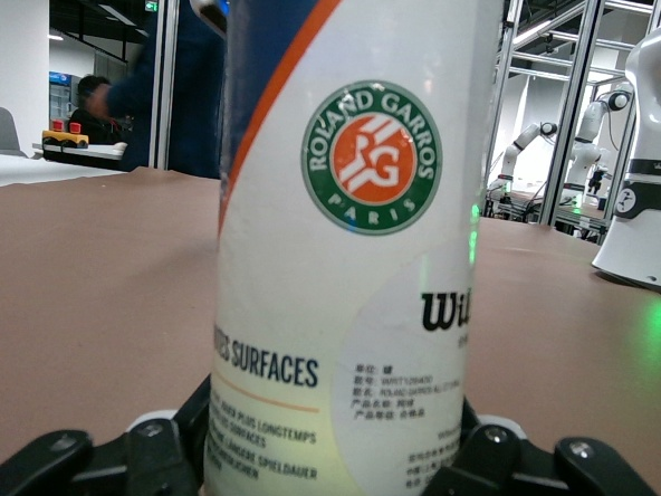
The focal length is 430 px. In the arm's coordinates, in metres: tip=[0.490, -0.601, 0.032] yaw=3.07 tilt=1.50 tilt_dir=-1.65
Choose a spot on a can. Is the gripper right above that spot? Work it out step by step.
Can: at (361, 63)
Going straight down, the gripper lands at: (322, 485)
Error right in the image ~ -0.003 m
Error up in the image ~ -0.065 m (measured in the arm's xy plane; from this camera angle, the point appears above the landing spot)
Image right, in the arm's axes = (cos(yaw), sin(yaw)) = (cos(3.07), sin(3.07)) = (-0.997, 0.072)
Image up, in the arm's axes = (-sin(yaw), cos(yaw)) = (-0.072, -0.997)
Move = error right * image right + error up * image up = -0.003 * (-0.997, 0.072) + (-0.065) * (-0.072, -0.997) = (0.008, 0.065) m
Target = tip + move = (0.490, -0.601) + (0.008, 0.065) = (0.498, -0.536) m
Distance to move = sqrt(0.008**2 + 0.065**2) = 0.065 m
Lined up (within 0.02 m)? 0.065 >= 0.02, so no
